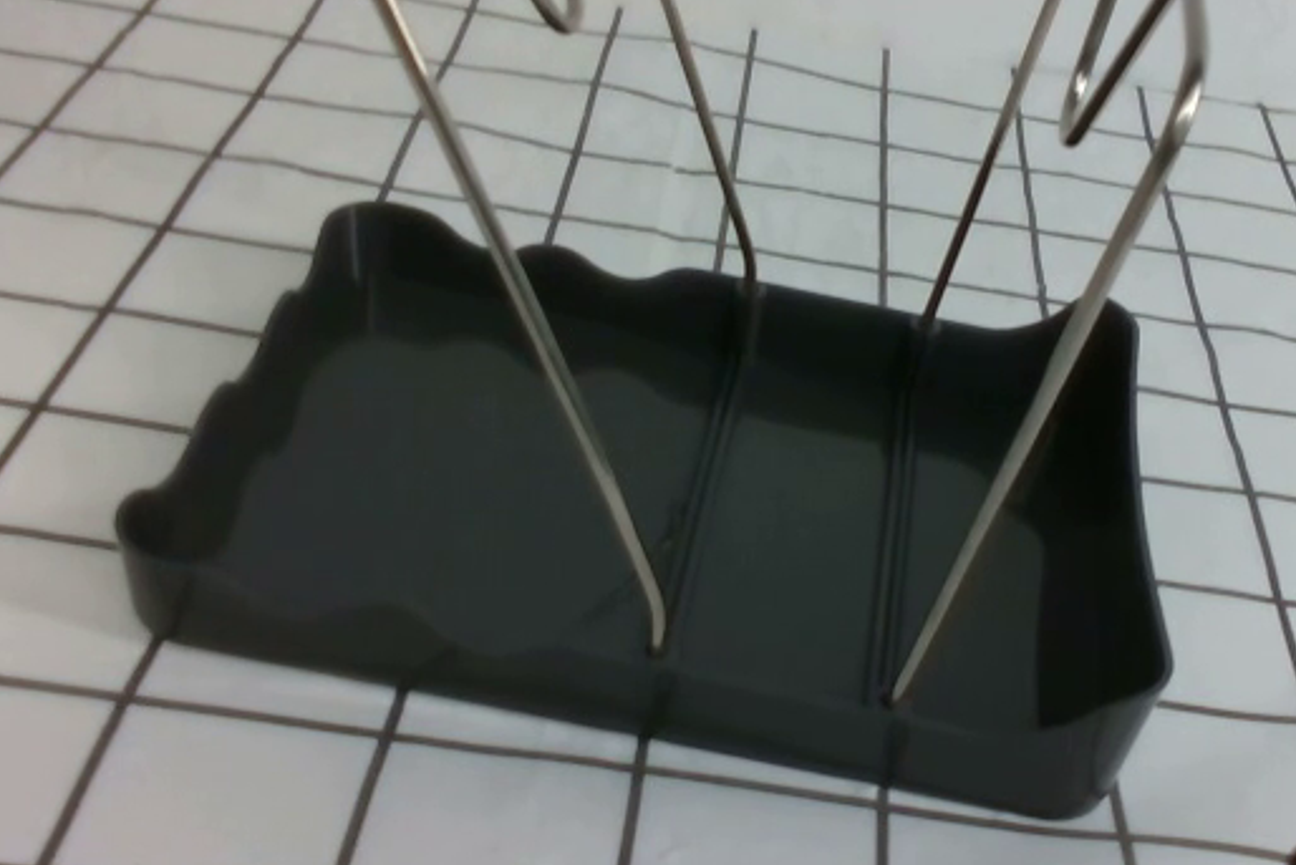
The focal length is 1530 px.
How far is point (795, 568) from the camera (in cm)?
36.5
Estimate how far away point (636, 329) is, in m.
0.416
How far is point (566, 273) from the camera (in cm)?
41.4
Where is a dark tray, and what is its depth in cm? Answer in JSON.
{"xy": [379, 508], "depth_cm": 35.6}
